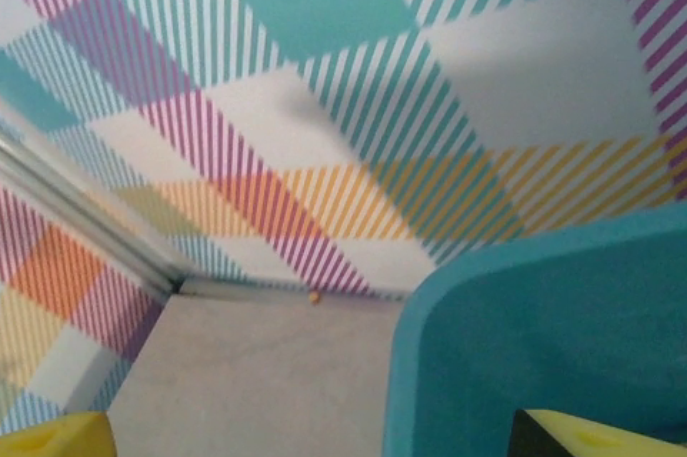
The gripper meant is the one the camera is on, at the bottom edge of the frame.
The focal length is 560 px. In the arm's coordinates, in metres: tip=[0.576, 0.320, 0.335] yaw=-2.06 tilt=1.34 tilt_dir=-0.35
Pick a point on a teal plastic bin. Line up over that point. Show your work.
Teal plastic bin: at (626, 323)
Going straight down, the gripper lands: below the picture
Error right in the picture ≈ 0.064 m
Error up in the picture ≈ 0.117 m
Picture right, in the arm's axes = (cos(yaw), sin(yaw)) = (cos(-2.06), sin(-2.06)) = (-0.470, -0.883)
Picture up, in the arm's axes = (-sin(yaw), cos(yaw)) = (0.883, -0.470)
Move = error right × picture right + error up × picture up = 0.064 × (-0.470, -0.883) + 0.117 × (0.883, -0.470) = (0.073, -0.112) m
Goal = tip + move = (0.576, 0.320) + (0.073, -0.112) = (0.649, 0.208) m
Length of the move = √(0.073² + (-0.112)²) = 0.134 m
Already lined up (within 0.02 m)? 0.134 ≥ 0.02, so no
